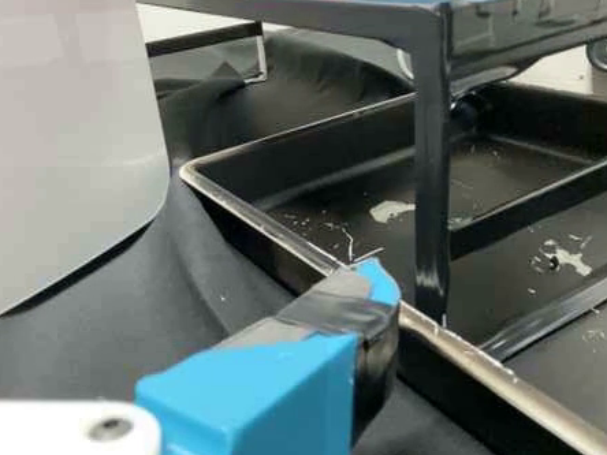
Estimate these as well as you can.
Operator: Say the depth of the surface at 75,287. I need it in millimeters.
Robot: ~341 mm
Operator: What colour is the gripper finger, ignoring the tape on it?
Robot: It's bright blue.
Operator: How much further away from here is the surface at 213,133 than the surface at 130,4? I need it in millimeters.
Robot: ~225 mm
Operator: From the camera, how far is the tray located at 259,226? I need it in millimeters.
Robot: ~316 mm
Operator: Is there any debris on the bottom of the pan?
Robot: Yes, there are whitish bits scattered on it.
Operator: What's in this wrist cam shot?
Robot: A gripper finger in front of a shallow metal-rimmed pan with white scraps in it, with a dark frame standing over it and dark fabric around it.
